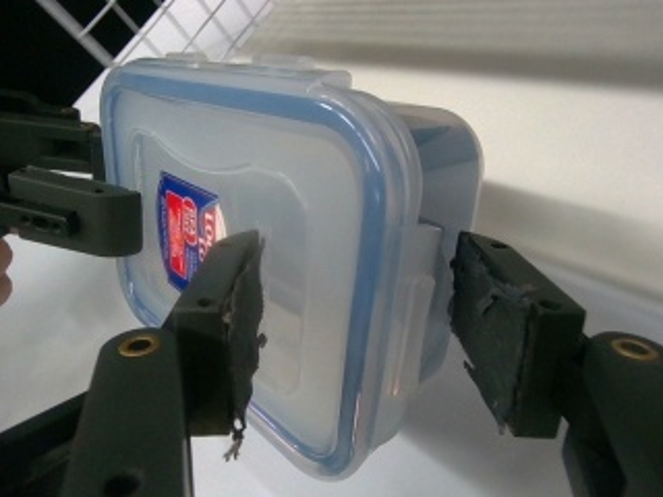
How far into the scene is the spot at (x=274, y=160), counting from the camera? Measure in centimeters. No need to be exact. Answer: 9 centimeters
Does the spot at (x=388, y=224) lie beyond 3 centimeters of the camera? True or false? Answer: true
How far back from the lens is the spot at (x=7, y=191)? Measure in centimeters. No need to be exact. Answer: 14 centimeters
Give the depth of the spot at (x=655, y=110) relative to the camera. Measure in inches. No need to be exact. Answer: 7 inches
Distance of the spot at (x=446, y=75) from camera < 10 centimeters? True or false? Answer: false
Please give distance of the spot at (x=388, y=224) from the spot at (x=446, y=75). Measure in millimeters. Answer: 180 millimeters
